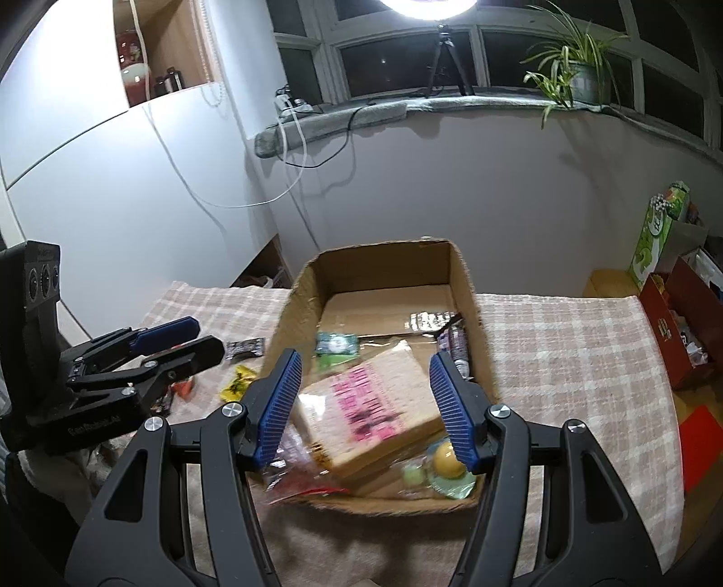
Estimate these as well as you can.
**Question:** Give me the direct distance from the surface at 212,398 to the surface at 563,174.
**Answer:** The straight-line distance between the surface at 212,398 and the surface at 563,174 is 75.6 centimetres.

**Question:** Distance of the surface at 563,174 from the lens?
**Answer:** The distance from the camera to the surface at 563,174 is 47.1 centimetres.

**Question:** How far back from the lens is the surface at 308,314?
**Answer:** From where the picture was taken, the surface at 308,314 is about 29.3 centimetres away.

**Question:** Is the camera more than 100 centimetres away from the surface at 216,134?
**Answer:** No.

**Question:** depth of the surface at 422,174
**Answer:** In this image, the depth of the surface at 422,174 is roughly 59.3 centimetres.

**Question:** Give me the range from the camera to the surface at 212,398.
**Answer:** The camera sees the surface at 212,398 at a depth of 26.2 centimetres.

